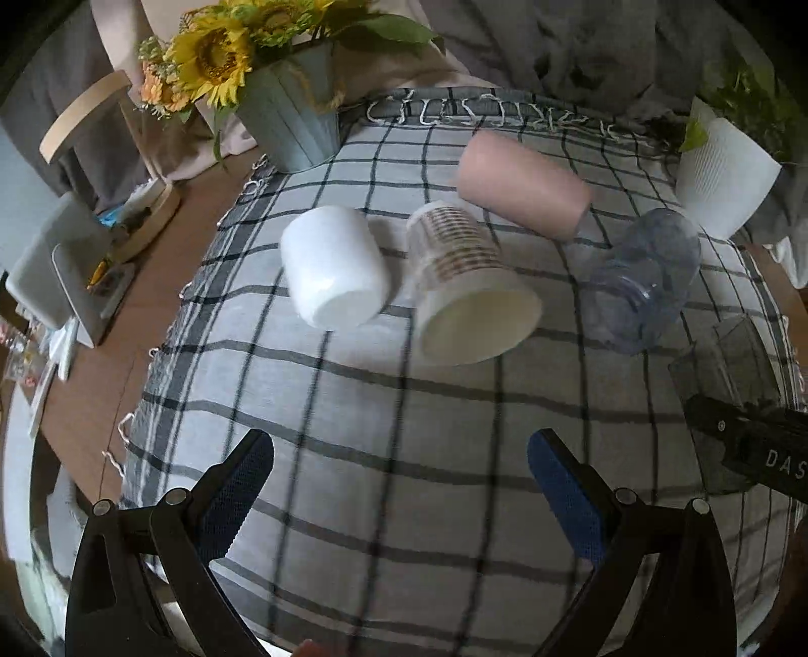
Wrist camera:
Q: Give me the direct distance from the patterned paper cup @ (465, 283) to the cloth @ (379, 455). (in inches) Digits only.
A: 4.3
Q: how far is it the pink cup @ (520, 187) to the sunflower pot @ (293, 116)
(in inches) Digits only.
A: 10.4
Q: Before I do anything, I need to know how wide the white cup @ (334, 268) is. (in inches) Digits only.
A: 2.5
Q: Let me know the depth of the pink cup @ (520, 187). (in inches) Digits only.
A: 8.1
